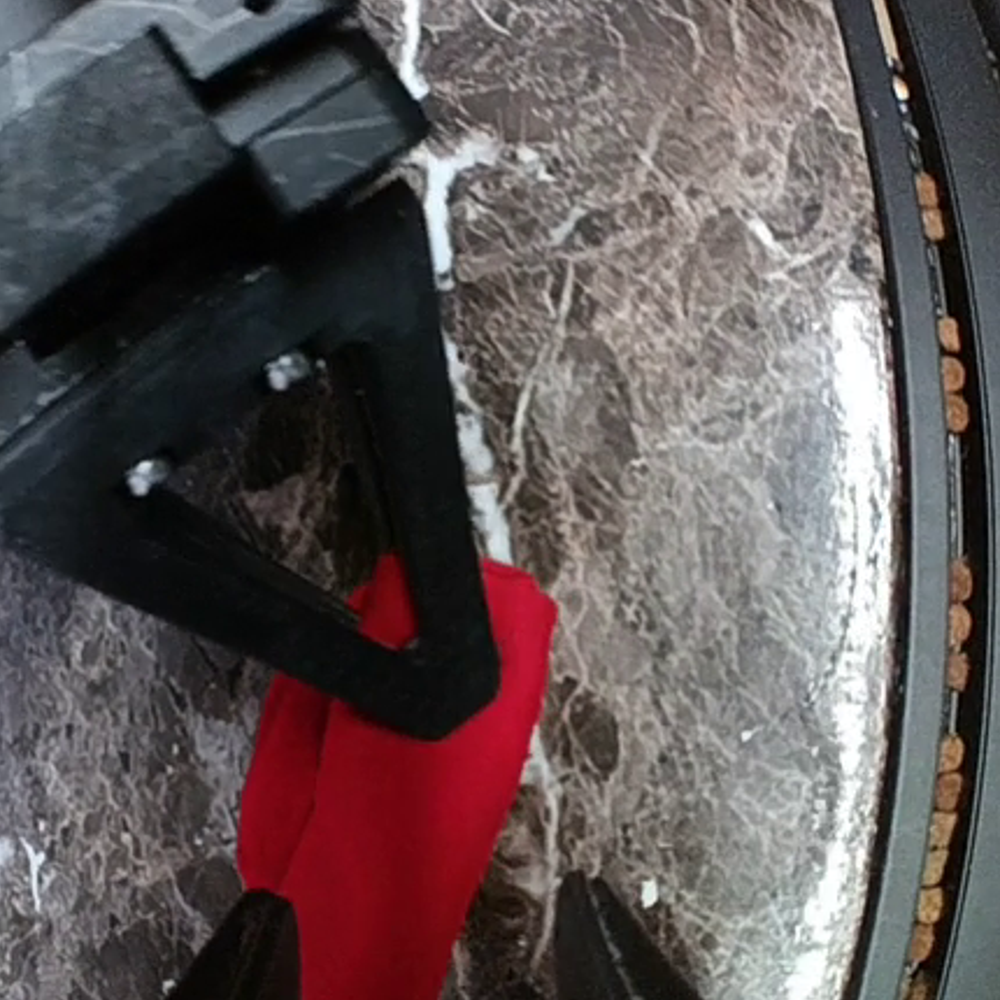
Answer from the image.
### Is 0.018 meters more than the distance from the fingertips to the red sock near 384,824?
No

